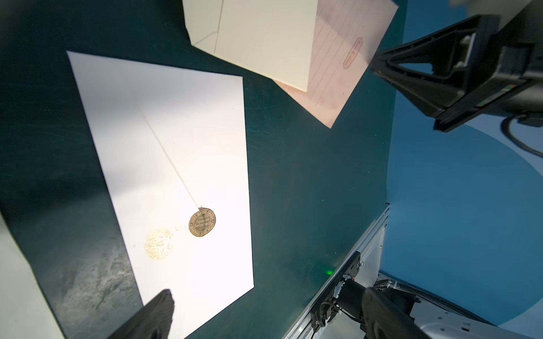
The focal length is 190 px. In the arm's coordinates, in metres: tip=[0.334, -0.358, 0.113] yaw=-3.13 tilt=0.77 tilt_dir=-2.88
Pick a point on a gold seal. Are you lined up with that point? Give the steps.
Gold seal: at (202, 219)
Going straight down, the gripper lands at: (191, 220)
Offset right in the picture ≈ 0.010 m
Offset up in the picture ≈ -0.002 m
Picture right, in the arm's axes = (cos(yaw), sin(yaw)) = (cos(-3.13), sin(-3.13)) = (-1.000, -0.012)
Picture up, in the arm's axes = (-sin(yaw), cos(yaw)) = (0.012, -1.000)
Move = offset right × picture right + offset up × picture up = 0.010 × (-1.000, -0.012) + (-0.002) × (0.012, -1.000) = (-0.010, 0.002) m
Goal = tip + move = (0.334, -0.358) + (-0.010, 0.002) = (0.324, -0.356) m
Distance to move = √((-0.010)² + 0.002²) = 0.010 m
Lined up (within 0.02 m)? 0.010 < 0.02, so yes
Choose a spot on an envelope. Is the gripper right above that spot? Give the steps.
Envelope: at (167, 118)
Going straight down, the gripper lands at: (191, 220)
Offset right in the picture ≈ -0.009 m
Offset up in the picture ≈ 0.079 m
Picture right, in the arm's axes = (cos(yaw), sin(yaw)) = (cos(-3.13), sin(-3.13)) = (-1.000, -0.012)
Picture up, in the arm's axes = (-sin(yaw), cos(yaw)) = (0.012, -1.000)
Move = offset right × picture right + offset up × picture up = -0.009 × (-1.000, -0.012) + 0.079 × (0.012, -1.000) = (0.010, -0.079) m
Goal = tip + move = (0.334, -0.358) + (0.010, -0.079) = (0.344, -0.437) m
Distance to move = √(0.010² + (-0.079)²) = 0.080 m
Lined up (within 0.02 m)? 0.080 ≥ 0.02, so no
